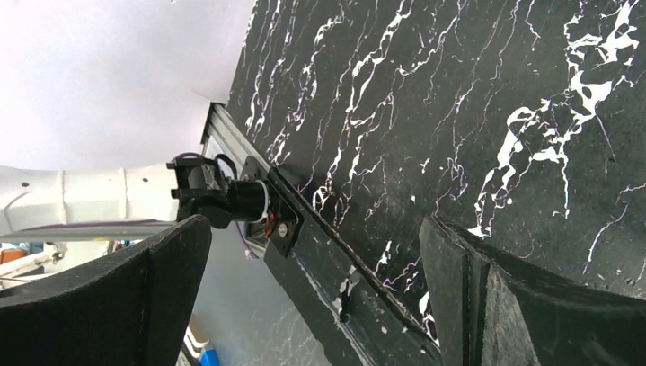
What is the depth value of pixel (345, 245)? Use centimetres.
46.5 centimetres
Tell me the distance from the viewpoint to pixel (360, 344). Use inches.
16.9 inches
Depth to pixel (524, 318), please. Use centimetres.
6.8 centimetres
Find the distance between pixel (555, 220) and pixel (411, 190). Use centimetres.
13.8 centimetres
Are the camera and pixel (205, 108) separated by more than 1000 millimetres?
no
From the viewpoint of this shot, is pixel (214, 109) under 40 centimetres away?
no
